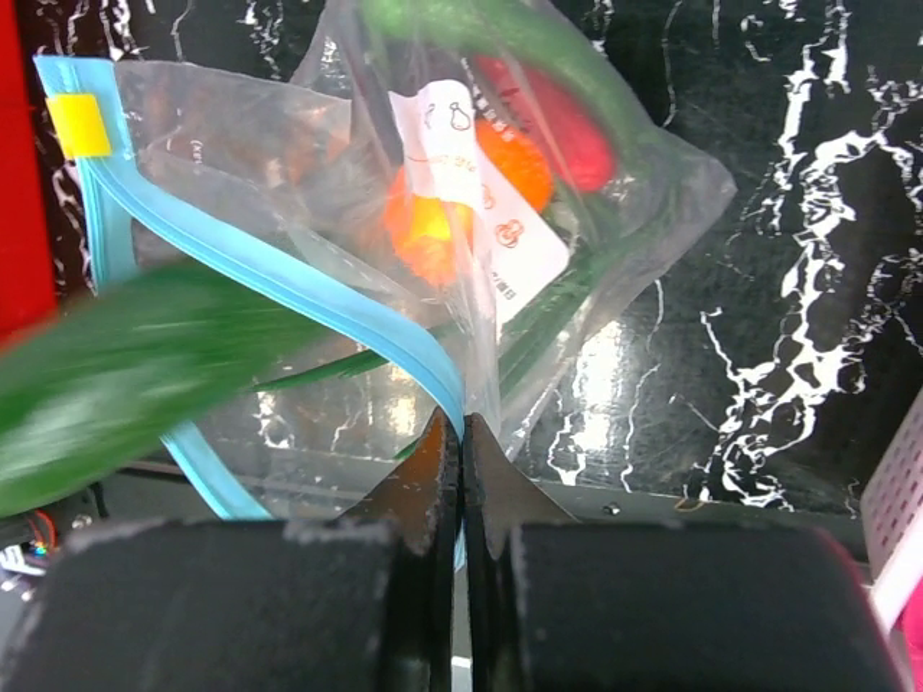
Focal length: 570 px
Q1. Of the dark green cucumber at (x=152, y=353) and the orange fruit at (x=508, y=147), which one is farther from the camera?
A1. orange fruit

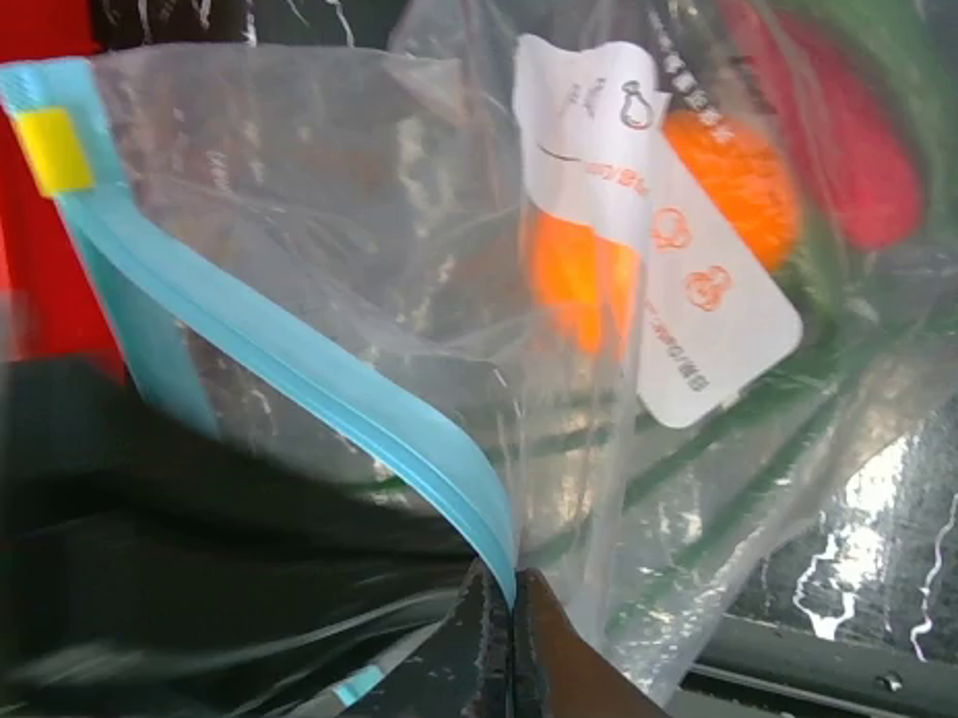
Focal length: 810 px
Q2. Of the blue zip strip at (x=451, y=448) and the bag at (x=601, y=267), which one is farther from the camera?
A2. bag

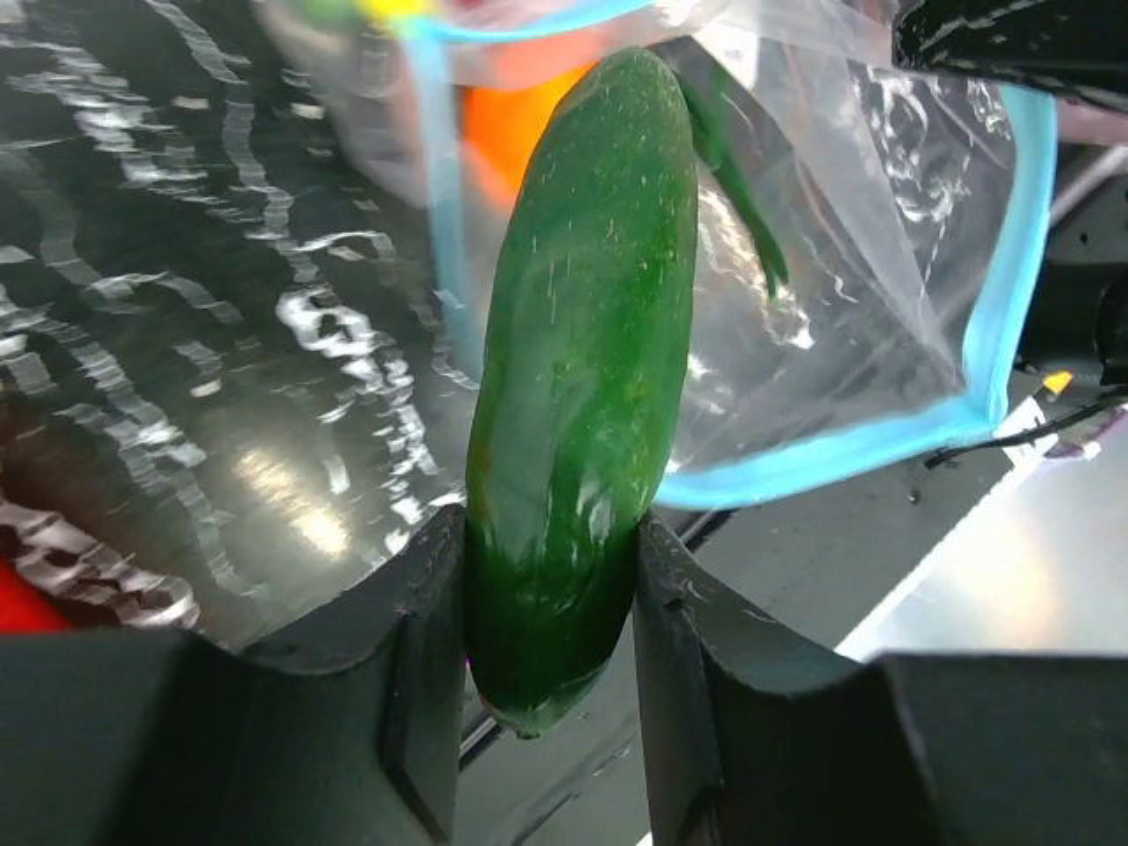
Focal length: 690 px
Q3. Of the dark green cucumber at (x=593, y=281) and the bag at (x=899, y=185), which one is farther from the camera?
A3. bag

